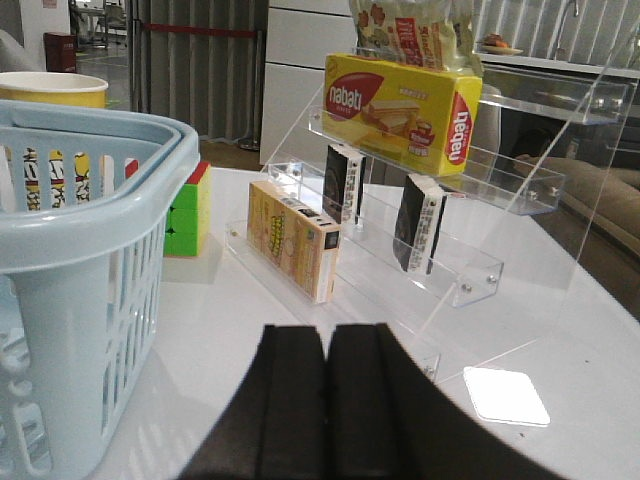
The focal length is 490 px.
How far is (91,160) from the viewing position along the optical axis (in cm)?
38.5

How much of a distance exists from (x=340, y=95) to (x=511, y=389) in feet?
1.14

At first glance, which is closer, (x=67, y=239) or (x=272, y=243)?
(x=67, y=239)

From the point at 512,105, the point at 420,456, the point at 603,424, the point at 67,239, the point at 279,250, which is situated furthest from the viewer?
the point at 279,250

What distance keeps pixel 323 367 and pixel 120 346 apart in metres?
0.24

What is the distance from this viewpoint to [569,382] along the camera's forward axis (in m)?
0.44

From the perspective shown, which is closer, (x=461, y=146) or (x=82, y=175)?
(x=82, y=175)

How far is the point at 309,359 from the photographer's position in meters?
0.10

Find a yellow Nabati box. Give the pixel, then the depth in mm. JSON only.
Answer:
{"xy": [400, 105], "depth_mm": 483}

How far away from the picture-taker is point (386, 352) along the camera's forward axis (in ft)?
0.33

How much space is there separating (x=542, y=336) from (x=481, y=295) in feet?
0.50

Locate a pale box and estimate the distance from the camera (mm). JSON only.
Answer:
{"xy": [292, 239], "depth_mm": 515}

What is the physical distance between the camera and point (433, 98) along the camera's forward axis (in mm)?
448

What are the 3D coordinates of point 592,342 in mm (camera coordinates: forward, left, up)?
(501, -278, -115)

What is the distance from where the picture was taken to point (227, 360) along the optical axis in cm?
41.5

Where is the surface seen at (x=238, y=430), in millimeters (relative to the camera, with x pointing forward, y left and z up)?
(79, 12, -32)

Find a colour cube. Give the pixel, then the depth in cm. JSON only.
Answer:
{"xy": [191, 210], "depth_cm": 54.9}

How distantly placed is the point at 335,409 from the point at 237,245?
0.53m

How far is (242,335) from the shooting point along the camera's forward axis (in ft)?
1.47

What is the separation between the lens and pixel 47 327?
0.732ft
